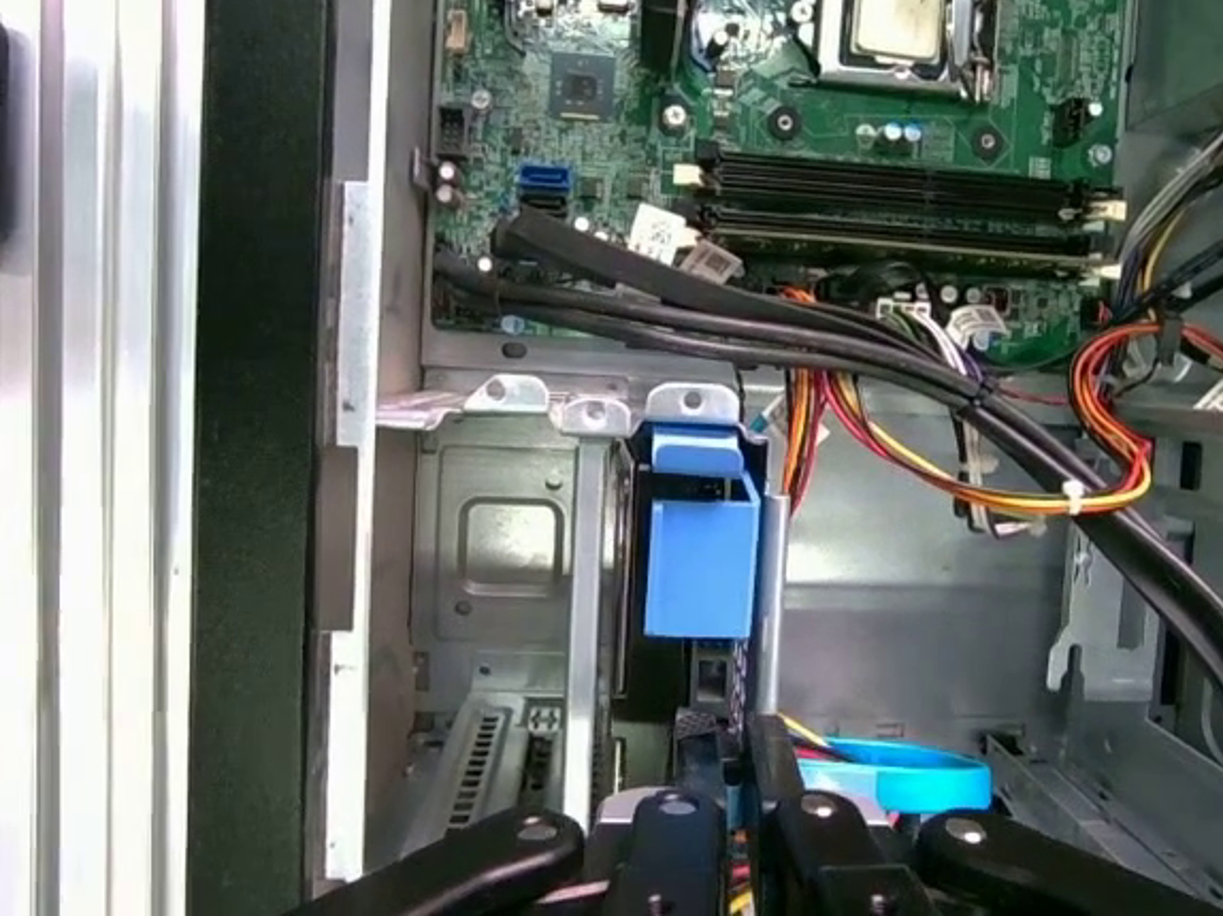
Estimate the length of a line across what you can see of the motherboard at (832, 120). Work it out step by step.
Actual span ≈ 24.6 cm
Edge pixels: (434, 106), (1117, 131)
Span in the image = sqrt((1117 - 434)^2 + (131 - 106)^2) = 683 px
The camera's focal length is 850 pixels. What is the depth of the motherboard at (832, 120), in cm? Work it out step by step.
Depth = focal length * actual span / span in the image = 850 * 24.6 / 683 = 30.6 cm
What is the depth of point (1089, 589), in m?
0.274
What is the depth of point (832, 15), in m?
0.292
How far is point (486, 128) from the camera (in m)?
0.287
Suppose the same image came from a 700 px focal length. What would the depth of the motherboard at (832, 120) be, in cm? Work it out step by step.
Depth = focal length * actual span / span in the image = 700 * 24.6 / 683 = 25.2 cm
